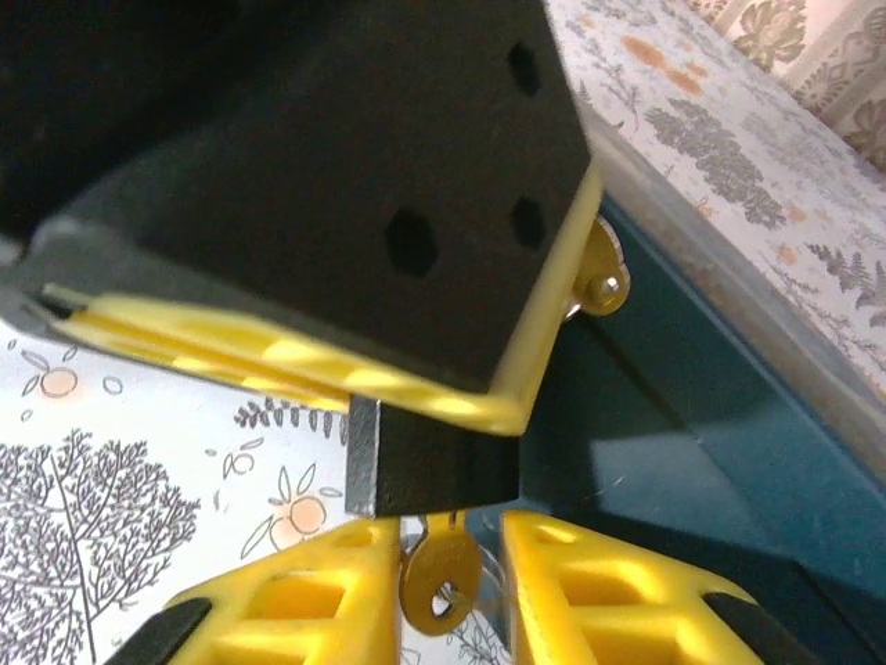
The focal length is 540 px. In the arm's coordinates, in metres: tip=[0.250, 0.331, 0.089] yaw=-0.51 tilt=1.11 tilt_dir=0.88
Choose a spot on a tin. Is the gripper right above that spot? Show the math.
Tin: pixel (692, 457)
Going straight down, the gripper lands at: (453, 538)
Error right in the image ≈ 0.031 m
Error up in the image ≈ 0.007 m
Image right, in the arm's axes = (cos(yaw), sin(yaw)) = (cos(-0.51), sin(-0.51)) = (0.873, -0.488)
Image up, in the arm's axes = (-sin(yaw), cos(yaw)) = (0.488, 0.873)
Move = error right * image right + error up * image up = 0.031 * (0.873, -0.488) + 0.007 * (0.488, 0.873) = (0.030, -0.009) m
Target = tip + move = (0.250, 0.331) + (0.030, -0.009) = (0.280, 0.322) m
Length of the move = sqrt(0.030^2 + (-0.009)^2) = 0.031 m
Lined up (within 0.02 m)? 0.031 >= 0.02, so no
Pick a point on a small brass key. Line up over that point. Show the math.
Small brass key: pixel (440, 589)
Going straight down, the gripper lands at: (453, 538)
Error right in the image ≈ -0.004 m
Error up in the image ≈ -0.009 m
Image right, in the arm's axes = (cos(yaw), sin(yaw)) = (cos(-0.51), sin(-0.51)) = (0.873, -0.488)
Image up, in the arm's axes = (-sin(yaw), cos(yaw)) = (0.488, 0.873)
Move = error right * image right + error up * image up = -0.004 * (0.873, -0.488) + (-0.009) * (0.488, 0.873) = (-0.008, -0.006) m
Target = tip + move = (0.250, 0.331) + (-0.008, -0.006) = (0.242, 0.325) m
Length of the move = sqrt((-0.008)^2 + (-0.006)^2) = 0.010 m
Lined up already (within 0.02 m)? 0.010 < 0.02, so yes
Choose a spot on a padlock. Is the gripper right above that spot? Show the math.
Padlock: pixel (429, 464)
Going straight down, the gripper lands at: (453, 538)
Error right in the image ≈ -0.011 m
Error up in the image ≈ 0.003 m
Image right, in the arm's axes = (cos(yaw), sin(yaw)) = (cos(-0.51), sin(-0.51)) = (0.873, -0.488)
Image up, in the arm's axes = (-sin(yaw), cos(yaw)) = (0.488, 0.873)
Move = error right * image right + error up * image up = -0.011 * (0.873, -0.488) + 0.003 * (0.488, 0.873) = (-0.008, 0.008) m
Target = tip + move = (0.250, 0.331) + (-0.008, 0.008) = (0.242, 0.339) m
Length of the move = sqrt((-0.008)^2 + 0.008^2) = 0.011 m
Lined up (within 0.02 m)? 0.011 < 0.02, so yes
